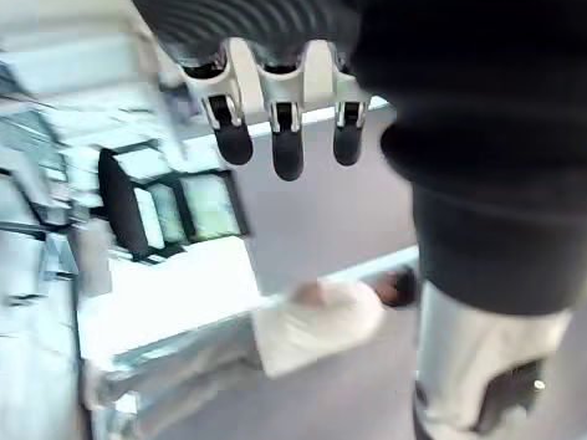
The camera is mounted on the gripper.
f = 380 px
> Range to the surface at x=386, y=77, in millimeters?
75 mm
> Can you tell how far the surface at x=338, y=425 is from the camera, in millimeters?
1679 mm
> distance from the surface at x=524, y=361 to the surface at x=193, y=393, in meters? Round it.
1.57 m
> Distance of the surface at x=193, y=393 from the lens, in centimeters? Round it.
152 cm
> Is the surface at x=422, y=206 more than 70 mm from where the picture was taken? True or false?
true
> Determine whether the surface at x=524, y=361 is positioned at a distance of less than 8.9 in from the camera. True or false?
true
